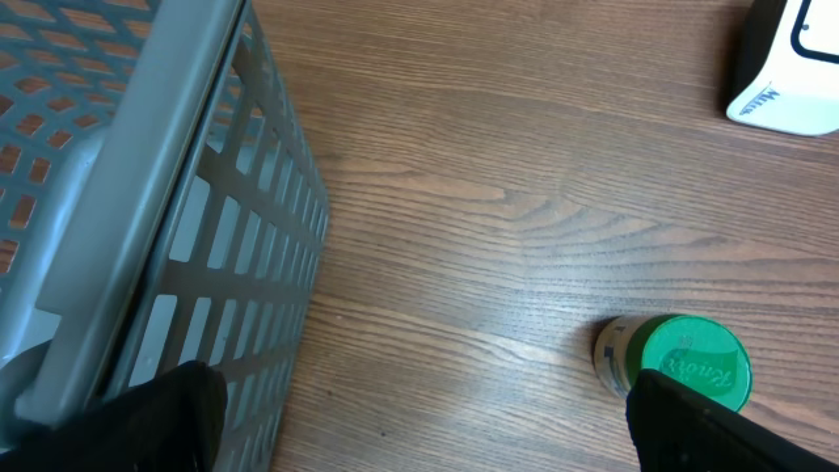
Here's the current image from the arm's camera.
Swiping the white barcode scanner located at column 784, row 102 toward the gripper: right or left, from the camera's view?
left
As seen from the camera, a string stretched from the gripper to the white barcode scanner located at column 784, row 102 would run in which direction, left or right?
right
